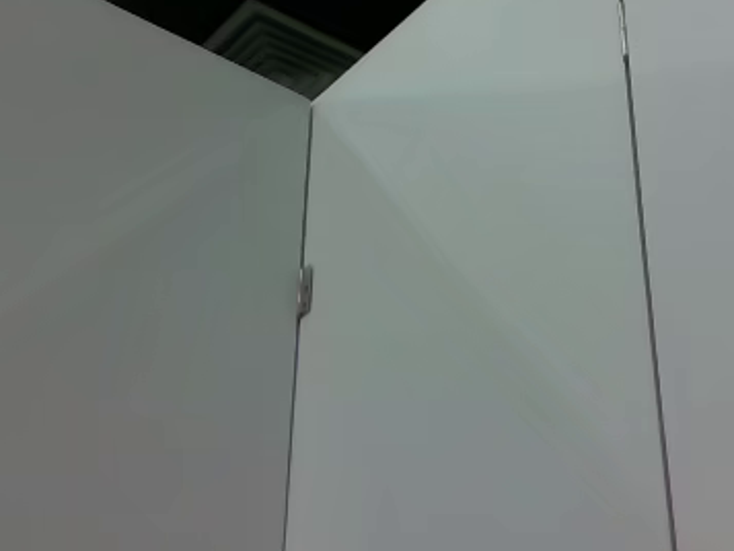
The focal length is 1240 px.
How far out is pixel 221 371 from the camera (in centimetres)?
96.0

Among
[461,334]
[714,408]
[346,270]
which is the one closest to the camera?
[714,408]

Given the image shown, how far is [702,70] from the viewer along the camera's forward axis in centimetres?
67.6

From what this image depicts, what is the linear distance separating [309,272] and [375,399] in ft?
0.586

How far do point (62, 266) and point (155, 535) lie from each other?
204mm

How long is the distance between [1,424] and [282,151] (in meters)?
0.353

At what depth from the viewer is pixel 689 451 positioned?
0.620 metres

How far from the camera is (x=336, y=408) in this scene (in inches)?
36.86

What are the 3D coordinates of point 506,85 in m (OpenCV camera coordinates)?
(0.095, -0.130, 0.845)

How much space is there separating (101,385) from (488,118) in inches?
13.15

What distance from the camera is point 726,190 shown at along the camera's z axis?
0.639 m

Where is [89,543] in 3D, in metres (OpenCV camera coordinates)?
(-0.188, 0.182, 0.854)

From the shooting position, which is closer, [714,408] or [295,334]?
[714,408]

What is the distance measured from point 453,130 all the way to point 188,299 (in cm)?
24.5

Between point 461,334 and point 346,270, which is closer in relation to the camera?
point 461,334

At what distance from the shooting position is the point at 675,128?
2.243 feet

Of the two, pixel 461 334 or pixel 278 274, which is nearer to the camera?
pixel 461 334

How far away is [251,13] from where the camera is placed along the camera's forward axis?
286.3 centimetres

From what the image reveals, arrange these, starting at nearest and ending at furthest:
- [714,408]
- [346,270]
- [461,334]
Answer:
[714,408] < [461,334] < [346,270]

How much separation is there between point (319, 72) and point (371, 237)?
2.045 m

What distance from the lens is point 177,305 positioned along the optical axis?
3.136 feet

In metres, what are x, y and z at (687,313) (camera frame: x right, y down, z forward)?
(0.165, 0.020, 0.642)

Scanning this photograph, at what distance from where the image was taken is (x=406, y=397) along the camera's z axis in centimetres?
86.0
